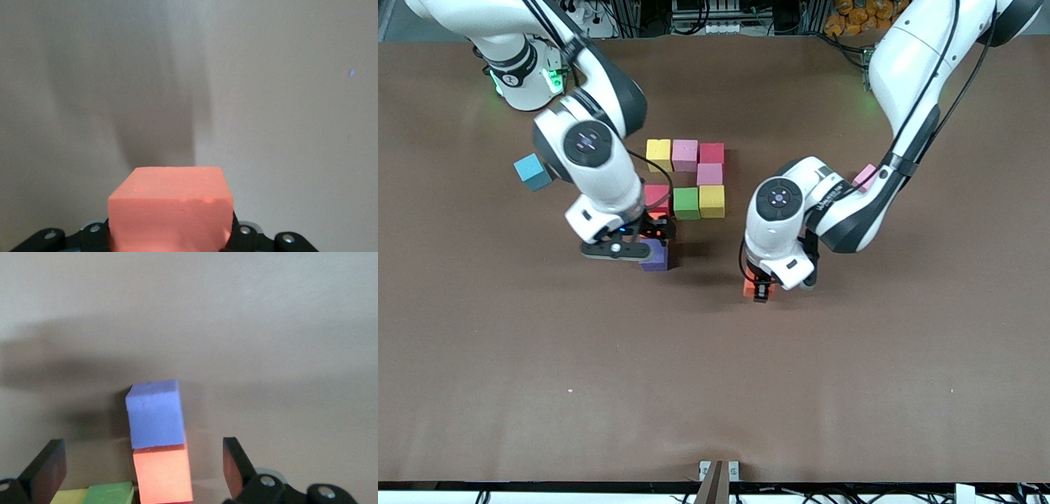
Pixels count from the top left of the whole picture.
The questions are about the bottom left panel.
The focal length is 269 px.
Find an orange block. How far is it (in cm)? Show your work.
Position in the image: (161, 474)
Edges: (137, 477), (189, 472)
Size in the image = √((189 − 137)² + (477 − 472)²) = 52 px
Real size ≈ 5.7 cm
Distance = focal length × real size ÷ size in the image = 269 × 5.7 ÷ 52 = 29.5 cm
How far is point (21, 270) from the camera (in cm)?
34.5
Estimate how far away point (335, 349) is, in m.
0.333
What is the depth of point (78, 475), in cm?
36.1
